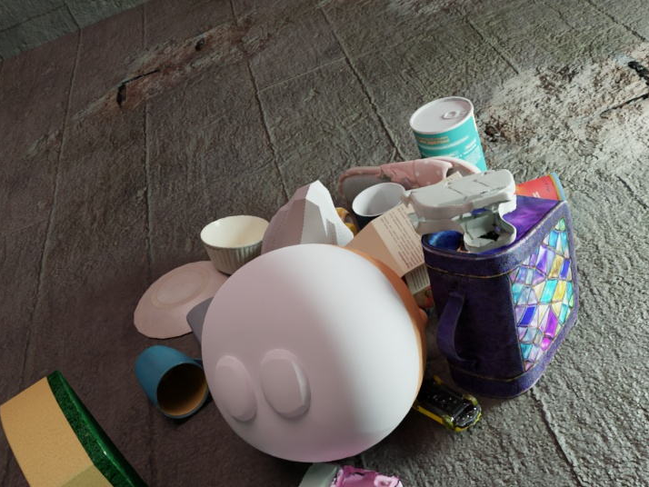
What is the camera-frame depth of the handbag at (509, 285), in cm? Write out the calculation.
Opposite edges: (518, 195), (518, 395)
Actual size across the view ≈ 24.4 cm
Size in the image = 395 - 195 = 200 px
Focal length ≈ 830 px
Depth = focal length · actual size / size in the image = 830 · 24.4 / 200 = 101.3 cm
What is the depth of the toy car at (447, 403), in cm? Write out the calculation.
Opposite edges: (420, 389), (478, 421)
Actual size across the view ≈ 8.1 cm
Size in the image = √((478 - 420)² + (421 - 389)²) = 66 px
Depth = focal length · actual size / size in the image = 830 · 8.1 / 66 = 101.9 cm
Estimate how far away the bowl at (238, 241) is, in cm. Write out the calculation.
Opposite edges: (199, 237), (263, 237)
Actual size across the view ≈ 10.6 cm
Size in the image = 263 - 199 = 64 px
Depth = focal length · actual size / size in the image = 830 · 10.6 / 64 = 137.5 cm
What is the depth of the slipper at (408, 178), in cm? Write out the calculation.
Opposite edges: (337, 185), (477, 167)
Actual size across the view ≈ 22.4 cm
Size in the image = √((477 - 337)² + (185 - 167)²) = 141 px
Depth = focal length · actual size / size in the image = 830 · 22.4 / 141 = 131.9 cm
